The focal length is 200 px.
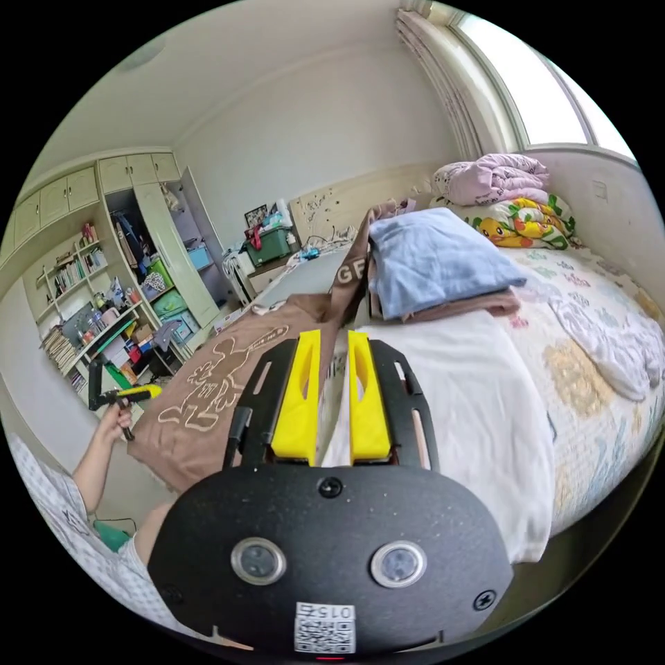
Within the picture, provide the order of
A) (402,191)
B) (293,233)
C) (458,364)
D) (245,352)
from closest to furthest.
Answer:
(458,364)
(245,352)
(402,191)
(293,233)

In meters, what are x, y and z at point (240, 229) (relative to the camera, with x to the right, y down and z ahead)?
(-1.406, -1.684, 2.607)

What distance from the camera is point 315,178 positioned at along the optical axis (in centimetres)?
206.6

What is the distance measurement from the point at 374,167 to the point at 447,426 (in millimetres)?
2793

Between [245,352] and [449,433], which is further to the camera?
[245,352]

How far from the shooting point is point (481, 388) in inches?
9.58

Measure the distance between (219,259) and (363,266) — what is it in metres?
3.267

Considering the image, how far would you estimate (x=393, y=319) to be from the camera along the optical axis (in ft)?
1.521

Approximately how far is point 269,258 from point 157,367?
2.180 m

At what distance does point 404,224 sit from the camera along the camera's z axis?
1.600ft

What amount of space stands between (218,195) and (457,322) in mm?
3533

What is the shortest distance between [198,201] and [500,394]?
391.5 centimetres

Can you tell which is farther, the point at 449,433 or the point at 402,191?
the point at 402,191

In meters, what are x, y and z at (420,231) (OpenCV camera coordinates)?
(0.234, -0.277, 0.439)

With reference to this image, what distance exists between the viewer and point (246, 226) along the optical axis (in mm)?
2563

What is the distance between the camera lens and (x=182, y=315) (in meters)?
2.402

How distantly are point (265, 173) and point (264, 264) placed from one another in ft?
4.390

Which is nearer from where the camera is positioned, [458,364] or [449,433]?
[449,433]

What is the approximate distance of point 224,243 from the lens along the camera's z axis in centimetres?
276.0

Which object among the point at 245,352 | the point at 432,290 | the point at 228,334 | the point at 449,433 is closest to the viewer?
the point at 449,433

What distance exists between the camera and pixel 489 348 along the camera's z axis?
0.287 m

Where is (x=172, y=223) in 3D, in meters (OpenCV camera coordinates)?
(-2.411, -1.751, 2.118)

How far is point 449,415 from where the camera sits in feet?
0.773
